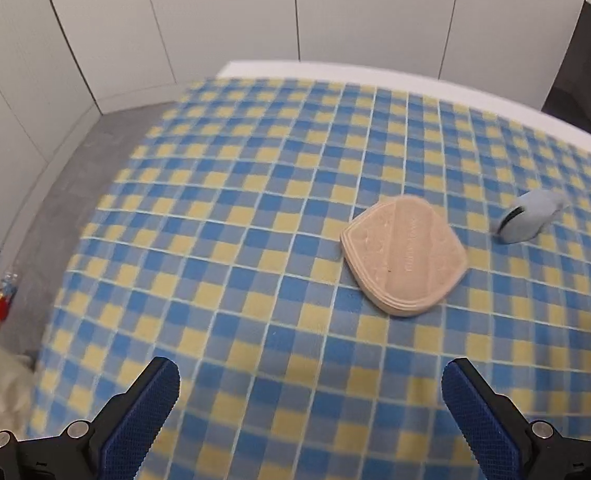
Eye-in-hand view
* **the spot at (580, 303) observed depth (centimeters):** 13.8
* **depth order the spot at (110, 315) vs the spot at (326, 375) - farther:** spot at (110, 315)
* **real distance the spot at (110, 315) to the spot at (580, 303) (centimeters):** 28.5
* **Euclidean the spot at (355, 110)–the spot at (326, 375) (centimeters):** 20.0
* **the spot at (355, 110) vs the spot at (395, 230) closest:** spot at (395, 230)
* **the spot at (395, 230)–the spot at (324, 67) distance (centimeters):** 21.4
* **range to the spot at (324, 67) (centimeters):** 28.8
